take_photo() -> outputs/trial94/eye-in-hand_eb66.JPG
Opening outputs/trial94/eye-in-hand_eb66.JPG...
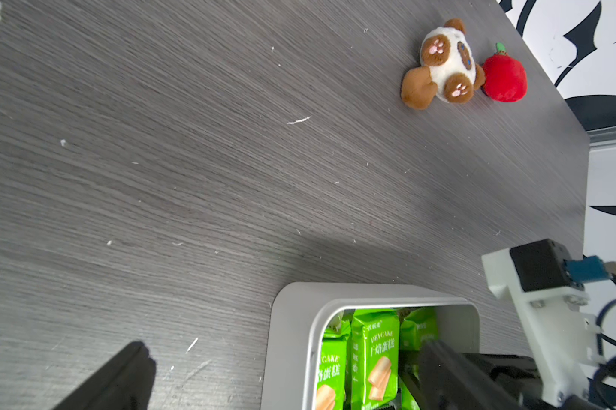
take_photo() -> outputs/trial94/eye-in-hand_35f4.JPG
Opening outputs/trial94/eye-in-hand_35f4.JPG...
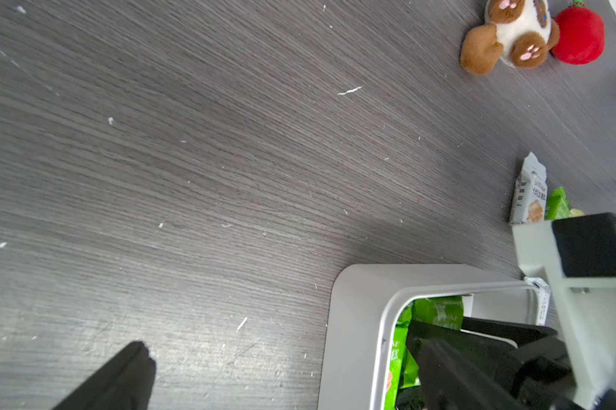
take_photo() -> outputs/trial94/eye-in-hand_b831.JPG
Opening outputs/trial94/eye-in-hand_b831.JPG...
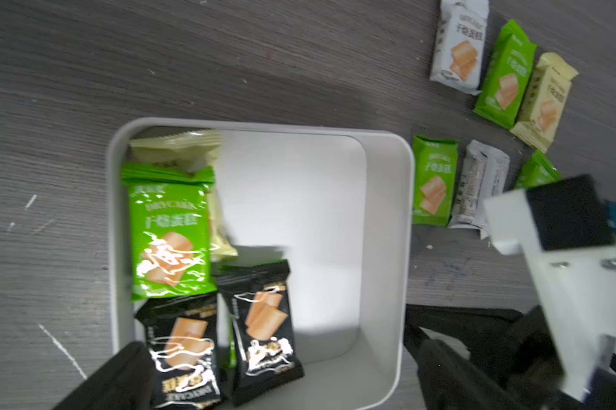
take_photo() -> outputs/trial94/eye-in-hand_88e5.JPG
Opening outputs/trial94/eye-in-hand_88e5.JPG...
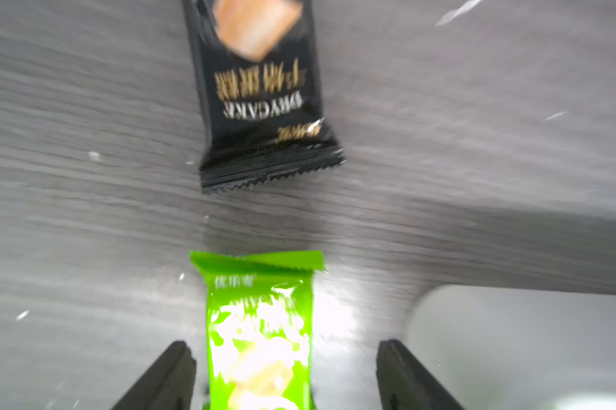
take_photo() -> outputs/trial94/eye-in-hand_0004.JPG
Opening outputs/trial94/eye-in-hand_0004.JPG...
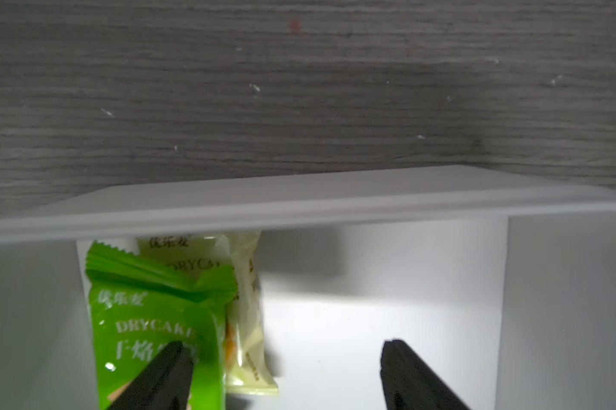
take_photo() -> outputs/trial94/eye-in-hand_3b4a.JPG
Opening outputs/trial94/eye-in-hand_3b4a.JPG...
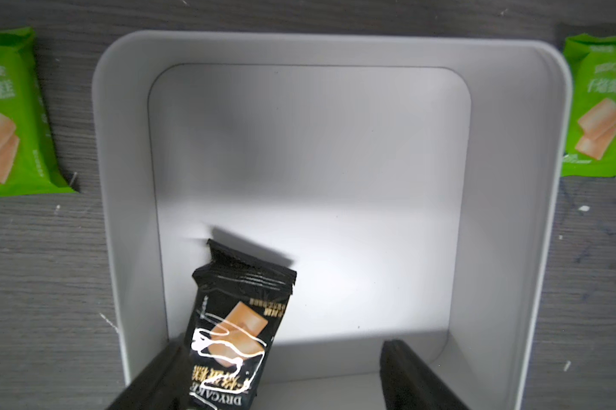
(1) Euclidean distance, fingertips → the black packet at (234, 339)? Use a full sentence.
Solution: The straight-line distance between the gripper tips and the black packet at (234, 339) is 5.5 cm.
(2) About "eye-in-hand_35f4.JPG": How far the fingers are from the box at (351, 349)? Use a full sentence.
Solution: The separation between the fingertips and the box at (351, 349) measures 11.9 cm.
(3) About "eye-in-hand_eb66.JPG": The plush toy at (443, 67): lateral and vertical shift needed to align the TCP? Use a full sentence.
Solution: In the plane at right angles to the fingers, the tool must move to align with the plush toy at (443, 67) by 17.4 cm to the right and 6.7 cm up.
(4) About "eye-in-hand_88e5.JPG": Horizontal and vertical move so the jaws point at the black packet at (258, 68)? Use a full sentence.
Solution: Before approaching the black packet at (258, 68), the arm must first move 0.7 cm to the left and 8.0 cm up.
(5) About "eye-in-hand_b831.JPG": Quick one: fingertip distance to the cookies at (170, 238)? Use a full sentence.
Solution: Distance from the claw tips to the cookies at (170, 238) is estimated at 9.9 cm.
